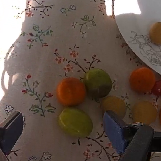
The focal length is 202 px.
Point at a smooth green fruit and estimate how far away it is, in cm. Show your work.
Location: (75, 121)
Endpoints: (59, 114), (92, 130)
Span in the image = √((92 − 59)² + (130 − 114)²) = 37 px
True span ≈ 3.6 cm
Distance = focal length × true span / span in the image = 202 × 3.6 / 37 = 19.7 cm
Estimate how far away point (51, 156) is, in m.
0.191
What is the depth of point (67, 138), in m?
0.201
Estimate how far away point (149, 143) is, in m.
0.081
